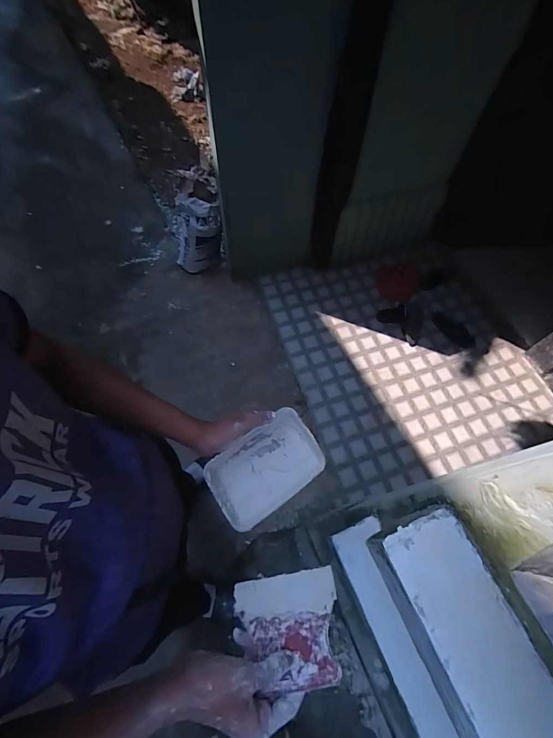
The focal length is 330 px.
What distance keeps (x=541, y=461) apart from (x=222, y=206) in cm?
173.0

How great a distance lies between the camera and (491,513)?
0.301 meters

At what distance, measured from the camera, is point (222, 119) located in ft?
3.722

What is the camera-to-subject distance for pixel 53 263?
1881 mm

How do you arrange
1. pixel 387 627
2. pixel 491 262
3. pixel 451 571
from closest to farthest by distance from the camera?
pixel 451 571 → pixel 387 627 → pixel 491 262

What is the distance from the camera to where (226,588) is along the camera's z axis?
4.113 ft

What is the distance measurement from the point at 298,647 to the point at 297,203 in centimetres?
170.9

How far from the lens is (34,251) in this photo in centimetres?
187.3

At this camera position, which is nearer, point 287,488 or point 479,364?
point 287,488

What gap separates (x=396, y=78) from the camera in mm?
1019

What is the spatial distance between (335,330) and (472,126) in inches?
41.92

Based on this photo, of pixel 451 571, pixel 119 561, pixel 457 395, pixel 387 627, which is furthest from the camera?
pixel 457 395

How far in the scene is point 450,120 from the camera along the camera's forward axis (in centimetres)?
126.0

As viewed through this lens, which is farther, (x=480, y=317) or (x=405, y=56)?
(x=480, y=317)

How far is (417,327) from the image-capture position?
1872 mm

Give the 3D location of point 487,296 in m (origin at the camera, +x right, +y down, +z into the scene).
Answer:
(1.237, -0.430, 1.854)

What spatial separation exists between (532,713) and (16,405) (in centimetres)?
53.5

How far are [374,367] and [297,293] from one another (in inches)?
24.32

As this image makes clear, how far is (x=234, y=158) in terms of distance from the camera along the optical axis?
4.386 feet

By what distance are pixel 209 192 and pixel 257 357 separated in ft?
2.892

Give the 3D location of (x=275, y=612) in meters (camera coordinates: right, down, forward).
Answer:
(0.001, 0.293, 0.413)

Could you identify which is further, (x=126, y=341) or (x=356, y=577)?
(x=126, y=341)

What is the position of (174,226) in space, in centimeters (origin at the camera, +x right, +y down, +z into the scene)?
(-66.8, -95.7, 216.3)
